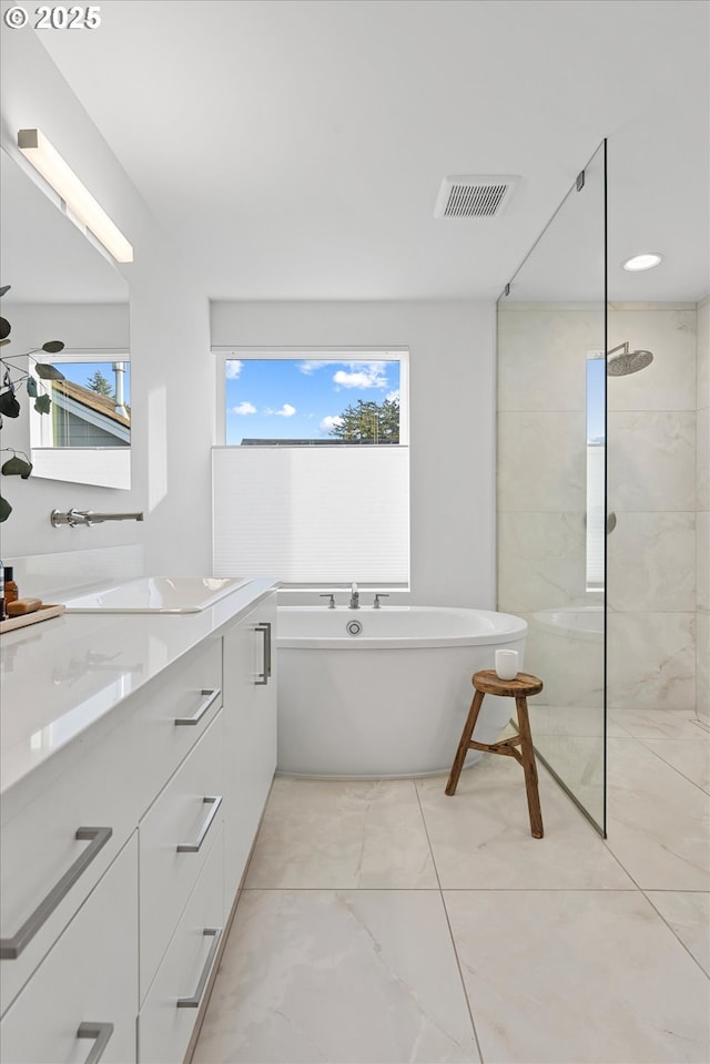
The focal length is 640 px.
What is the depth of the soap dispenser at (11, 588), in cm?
135.0
